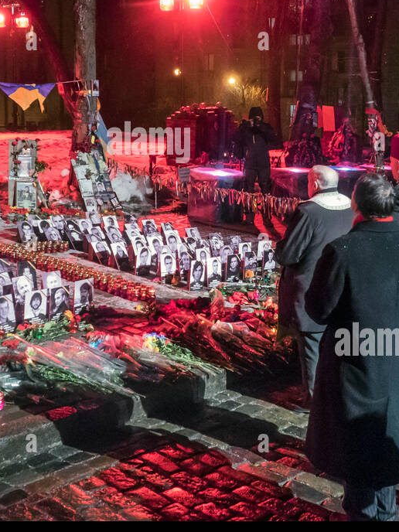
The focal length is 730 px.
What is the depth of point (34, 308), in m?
7.79
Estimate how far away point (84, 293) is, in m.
8.34
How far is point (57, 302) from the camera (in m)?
7.97
